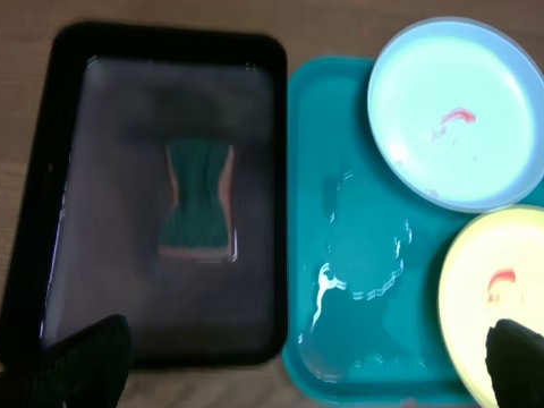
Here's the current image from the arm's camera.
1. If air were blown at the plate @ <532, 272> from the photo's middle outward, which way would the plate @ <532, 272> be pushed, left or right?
right
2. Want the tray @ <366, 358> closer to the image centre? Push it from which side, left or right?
right
